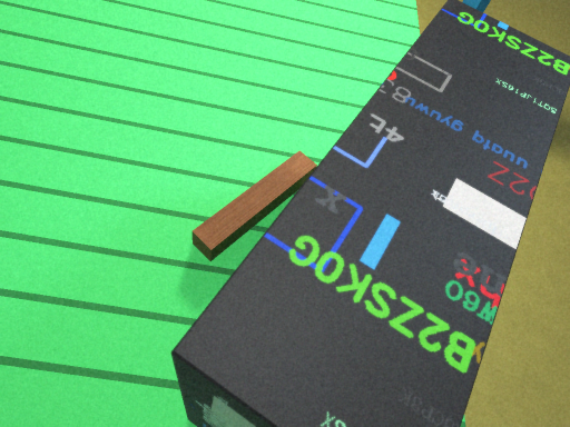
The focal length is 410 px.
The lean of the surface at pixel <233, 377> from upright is 90 deg.
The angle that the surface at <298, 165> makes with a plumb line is 90 deg.
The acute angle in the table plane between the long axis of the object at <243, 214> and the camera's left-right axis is 47 deg.
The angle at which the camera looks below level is 57 deg.
